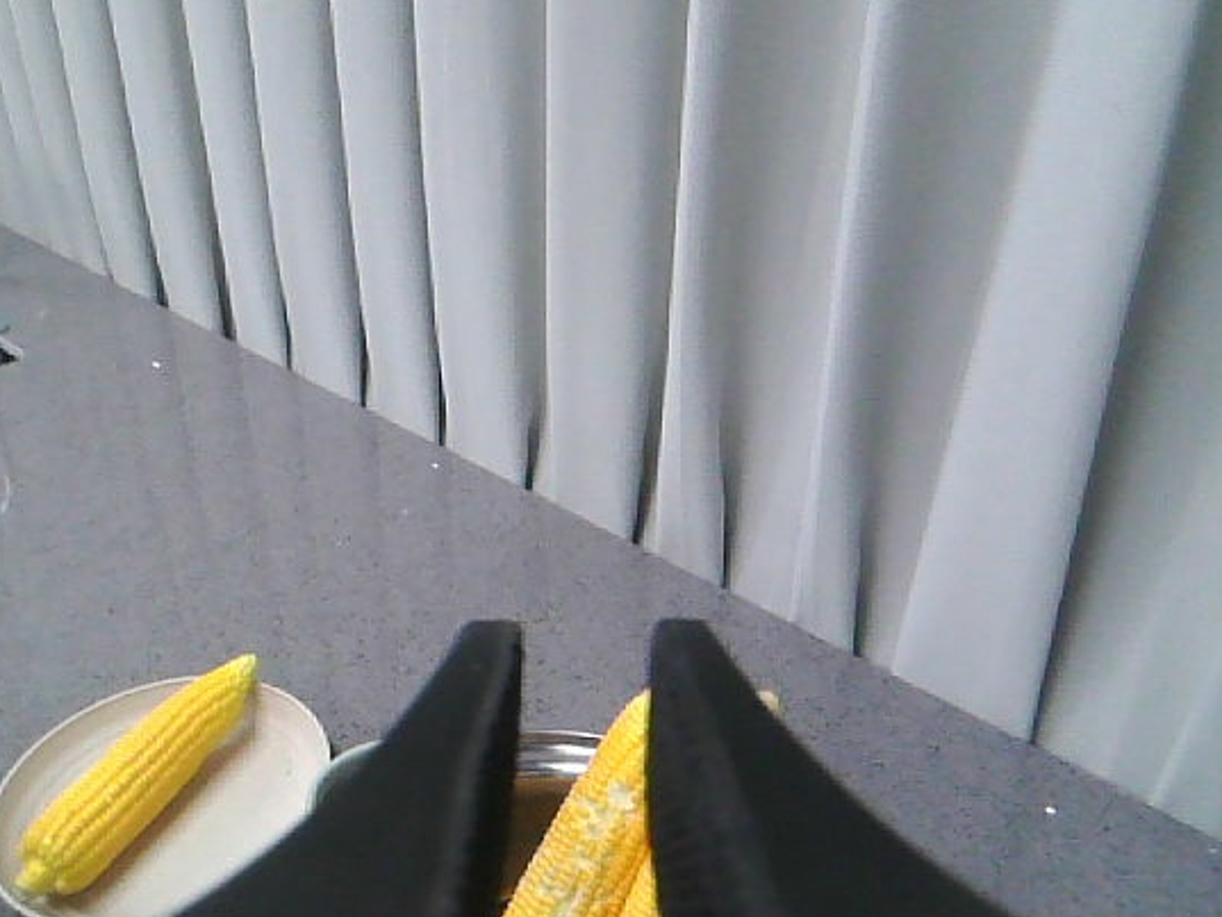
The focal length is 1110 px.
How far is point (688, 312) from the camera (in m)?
0.790
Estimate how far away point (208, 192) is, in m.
1.238
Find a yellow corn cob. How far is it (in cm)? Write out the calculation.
Pixel: (105, 808)
Edge pixels: (111, 746), (168, 803)
Apparent span = sqrt((168 - 111)^2 + (803 - 746)^2) = 81 px
Physical span: about 4.7 cm
Depth = focal length * physical span / apparent span = 1110 * 4.7 / 81 = 64.4 cm
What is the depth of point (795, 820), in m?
0.077
